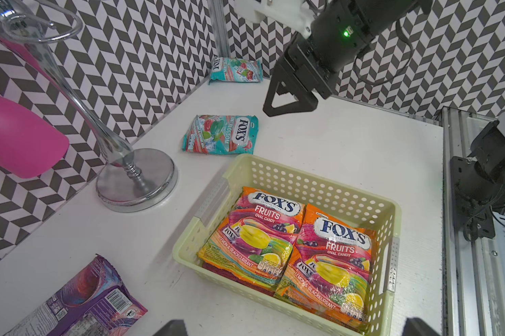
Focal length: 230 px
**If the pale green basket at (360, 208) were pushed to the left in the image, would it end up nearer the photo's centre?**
yes

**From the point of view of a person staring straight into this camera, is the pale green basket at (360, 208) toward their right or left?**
left

